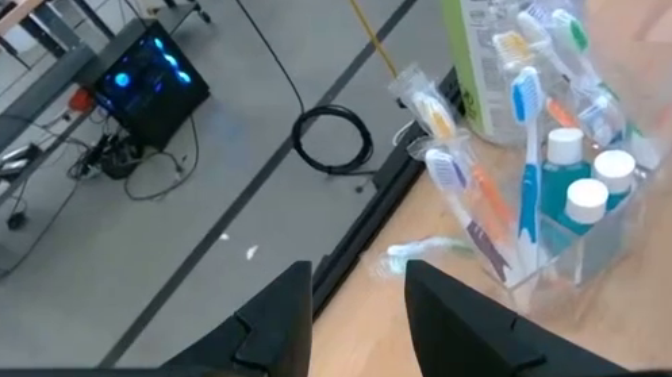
Q1. Length of the straight line joining point 464,338 and point 57,61?
Options: 2.53 m | 5.36 m
A1. 2.53 m

Q2. Length of the straight line joining point 634,74 and point 112,260?
Options: 3.05 m | 2.02 m | 6.98 m | 4.62 m
A2. 2.02 m

Q3. Length of the straight line joining point 427,60 and point 102,10?
Options: 2.21 m | 7.63 m | 4.10 m
A3. 2.21 m

